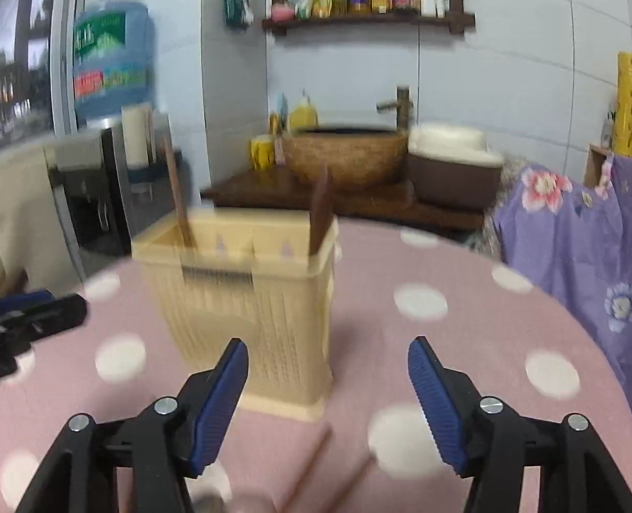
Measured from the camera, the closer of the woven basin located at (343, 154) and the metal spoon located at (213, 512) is the metal spoon.
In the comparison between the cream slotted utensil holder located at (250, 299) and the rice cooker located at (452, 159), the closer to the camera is the cream slotted utensil holder.
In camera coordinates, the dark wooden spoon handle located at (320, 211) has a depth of 22 centimetres.
